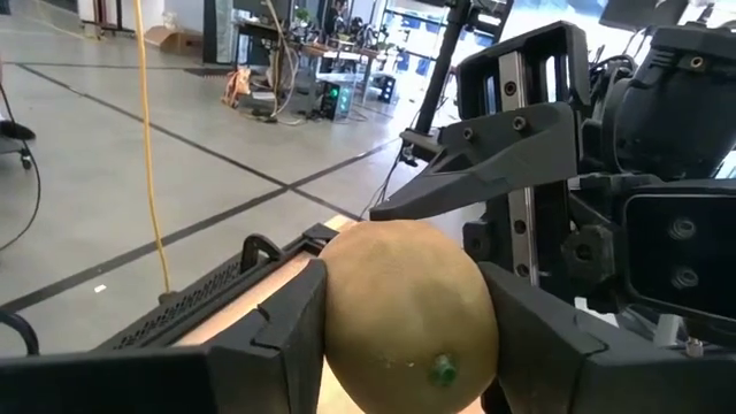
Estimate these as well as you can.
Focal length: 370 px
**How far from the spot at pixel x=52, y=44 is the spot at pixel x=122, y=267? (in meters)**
5.04 meters

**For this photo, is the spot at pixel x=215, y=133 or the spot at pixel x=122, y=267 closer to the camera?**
the spot at pixel x=122, y=267

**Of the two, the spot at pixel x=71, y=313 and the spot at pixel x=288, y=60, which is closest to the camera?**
the spot at pixel x=71, y=313

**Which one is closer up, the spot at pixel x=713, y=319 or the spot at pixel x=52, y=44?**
the spot at pixel x=713, y=319

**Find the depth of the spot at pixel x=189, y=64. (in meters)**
5.67 meters

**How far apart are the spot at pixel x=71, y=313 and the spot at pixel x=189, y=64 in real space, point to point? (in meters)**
5.22 meters

